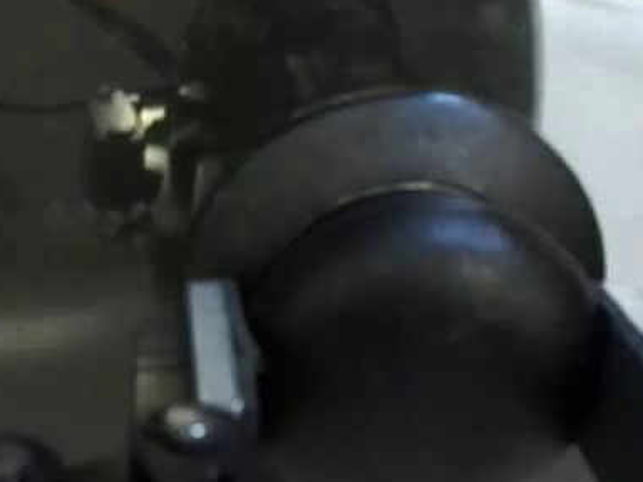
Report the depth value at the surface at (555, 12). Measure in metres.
The camera is 0.351 metres from the surface at (555, 12).
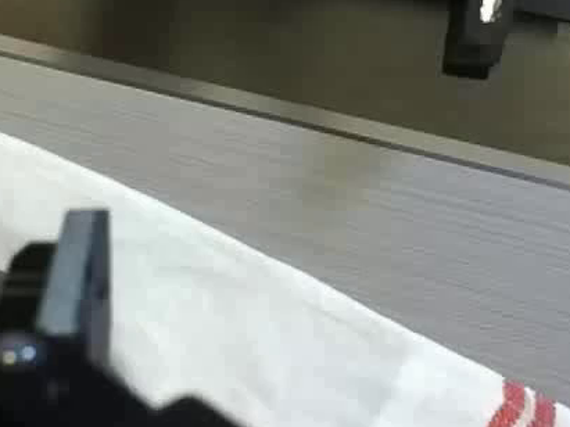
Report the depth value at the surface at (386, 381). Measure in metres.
The camera is 0.461 metres from the surface at (386, 381).
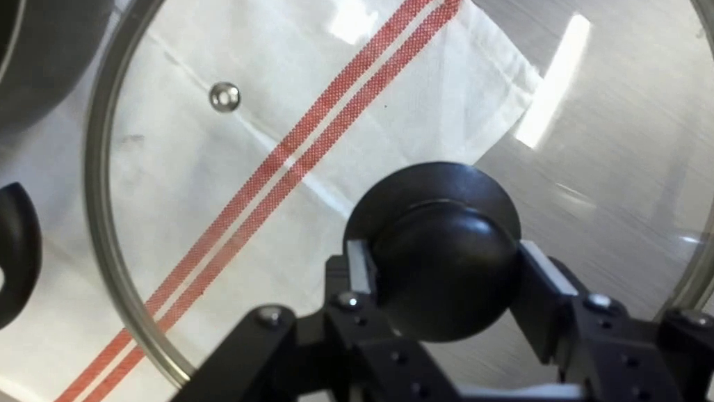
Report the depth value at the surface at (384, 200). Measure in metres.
The camera is 0.160 metres from the surface at (384, 200).
